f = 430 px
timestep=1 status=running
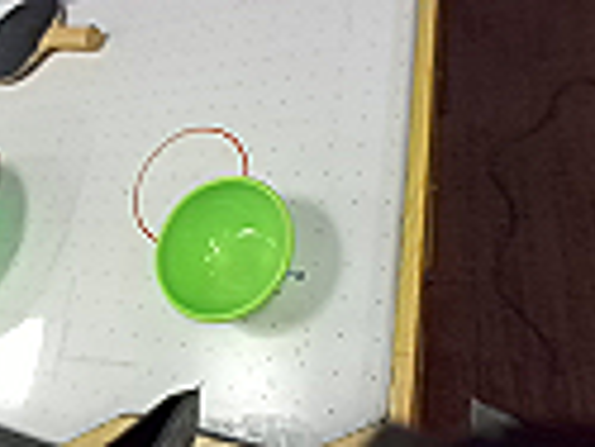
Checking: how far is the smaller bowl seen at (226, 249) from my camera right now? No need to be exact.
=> Around 35 cm
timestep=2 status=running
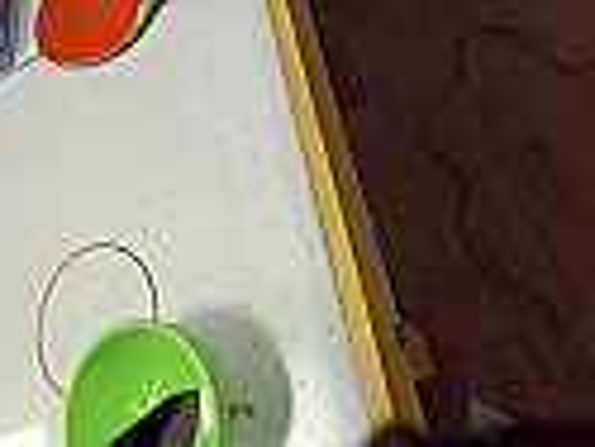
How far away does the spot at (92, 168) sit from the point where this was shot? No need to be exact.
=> Around 37 cm
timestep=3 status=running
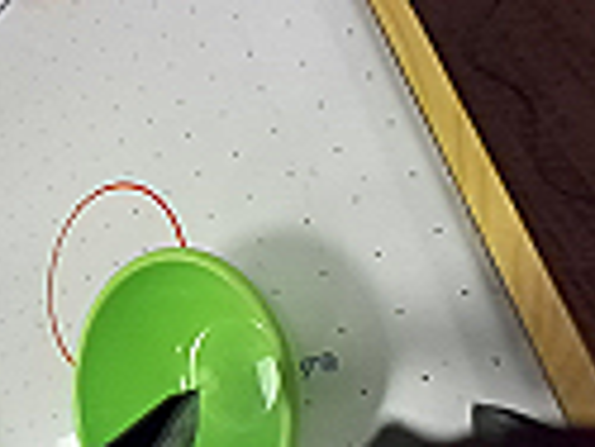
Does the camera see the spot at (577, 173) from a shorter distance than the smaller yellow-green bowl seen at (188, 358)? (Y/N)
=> N
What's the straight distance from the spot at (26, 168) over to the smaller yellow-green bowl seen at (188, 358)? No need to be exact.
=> Around 22 cm
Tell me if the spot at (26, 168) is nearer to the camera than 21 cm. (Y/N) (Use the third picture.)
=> N
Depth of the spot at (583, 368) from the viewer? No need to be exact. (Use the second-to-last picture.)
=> Around 84 cm
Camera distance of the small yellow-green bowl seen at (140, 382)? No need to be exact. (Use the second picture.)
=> Around 27 cm
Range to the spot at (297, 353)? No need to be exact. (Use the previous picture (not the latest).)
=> Around 26 cm
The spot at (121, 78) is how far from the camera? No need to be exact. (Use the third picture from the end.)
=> Around 50 cm
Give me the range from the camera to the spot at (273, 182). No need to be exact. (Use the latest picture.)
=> Around 21 cm
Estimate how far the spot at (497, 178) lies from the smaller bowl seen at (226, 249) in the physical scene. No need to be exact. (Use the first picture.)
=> Around 90 cm
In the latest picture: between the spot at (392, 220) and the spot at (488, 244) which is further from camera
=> The spot at (392, 220)
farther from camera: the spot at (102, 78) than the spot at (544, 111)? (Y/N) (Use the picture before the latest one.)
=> N
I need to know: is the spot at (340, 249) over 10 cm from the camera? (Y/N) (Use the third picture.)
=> Y
